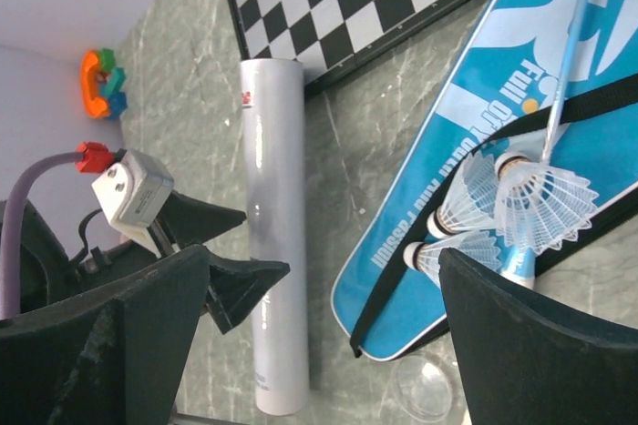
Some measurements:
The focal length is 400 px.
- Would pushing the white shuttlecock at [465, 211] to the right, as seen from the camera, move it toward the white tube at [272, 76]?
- no
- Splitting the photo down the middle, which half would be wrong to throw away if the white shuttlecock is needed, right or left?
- right
